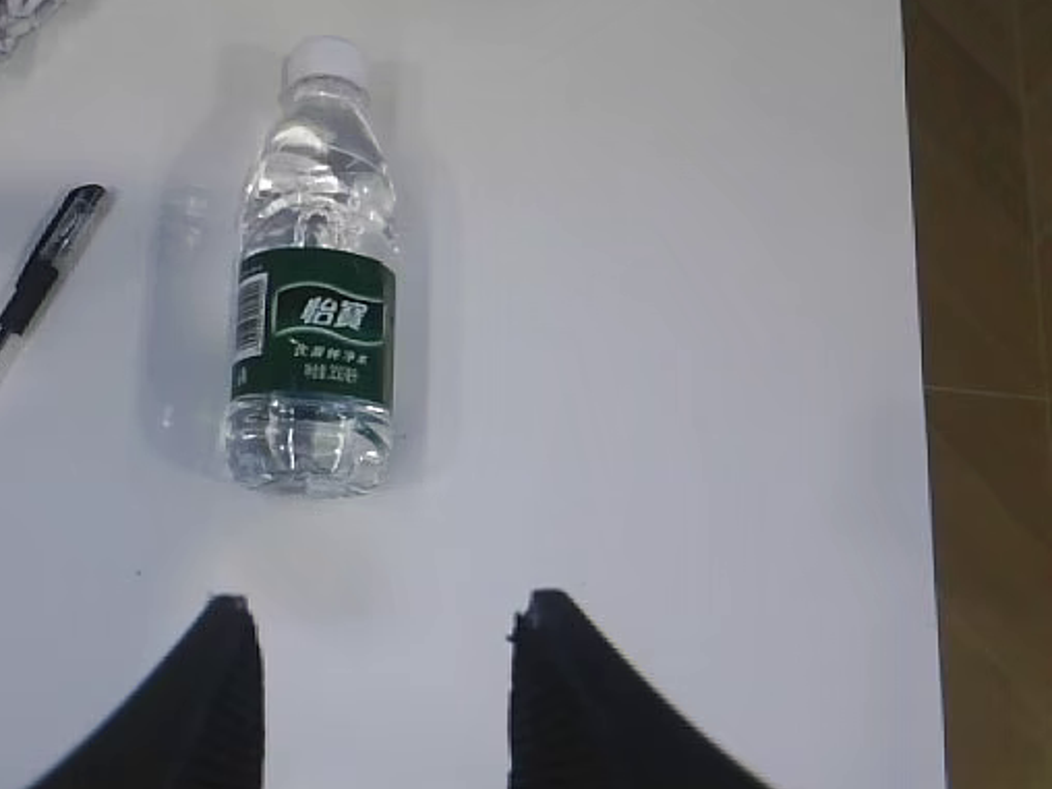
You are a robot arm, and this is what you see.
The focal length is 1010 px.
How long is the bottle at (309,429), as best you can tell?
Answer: 17.9 cm.
